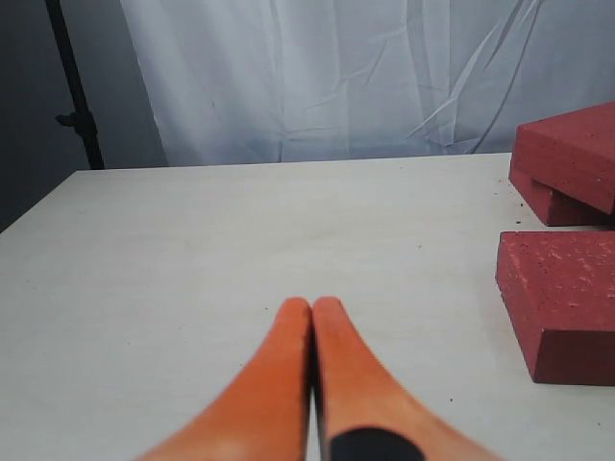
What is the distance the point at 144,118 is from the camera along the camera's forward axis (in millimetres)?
739

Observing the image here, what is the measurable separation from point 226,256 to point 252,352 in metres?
0.14

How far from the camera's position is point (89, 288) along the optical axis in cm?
45.6

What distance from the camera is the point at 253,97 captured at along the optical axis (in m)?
0.68

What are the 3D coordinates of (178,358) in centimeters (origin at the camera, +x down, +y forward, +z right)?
(11.6, 36.8, -9.9)

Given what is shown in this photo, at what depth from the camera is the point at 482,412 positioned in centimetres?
30.9

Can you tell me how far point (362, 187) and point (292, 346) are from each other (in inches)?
20.57

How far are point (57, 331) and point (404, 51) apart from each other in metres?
0.51

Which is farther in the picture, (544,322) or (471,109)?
(471,109)

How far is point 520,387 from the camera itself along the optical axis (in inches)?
12.75

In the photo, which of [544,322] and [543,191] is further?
[543,191]

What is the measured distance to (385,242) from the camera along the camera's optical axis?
49.1 centimetres

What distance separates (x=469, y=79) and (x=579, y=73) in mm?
140

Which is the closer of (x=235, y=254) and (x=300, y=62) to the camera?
(x=235, y=254)

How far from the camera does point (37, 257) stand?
0.51 metres

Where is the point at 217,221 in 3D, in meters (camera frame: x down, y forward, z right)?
(0.015, 0.553, -0.103)

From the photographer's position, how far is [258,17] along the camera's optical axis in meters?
0.62

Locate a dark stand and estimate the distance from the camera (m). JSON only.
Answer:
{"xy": [76, 86], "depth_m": 0.698}
